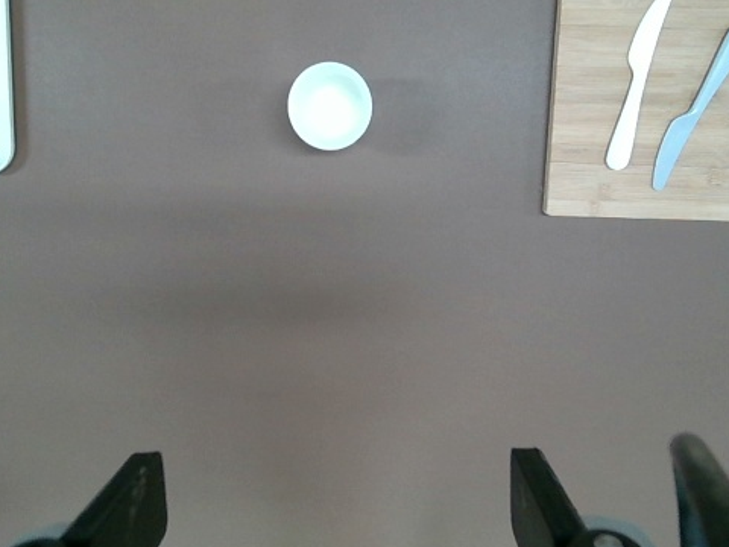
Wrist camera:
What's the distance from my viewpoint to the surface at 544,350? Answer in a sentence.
It's about 64.4 centimeters away.

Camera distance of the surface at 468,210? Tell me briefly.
Approximately 61.4 centimeters.

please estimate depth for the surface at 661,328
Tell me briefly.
Somewhere near 63.0 centimeters.

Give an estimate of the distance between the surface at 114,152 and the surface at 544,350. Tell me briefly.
Around 51.0 centimeters, point to point.

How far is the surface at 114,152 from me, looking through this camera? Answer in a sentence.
The surface at 114,152 sits about 62.3 centimeters away.

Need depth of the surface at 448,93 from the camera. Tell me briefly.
Maybe 58.8 centimeters.

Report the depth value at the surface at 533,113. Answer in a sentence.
That's 58.6 centimeters.

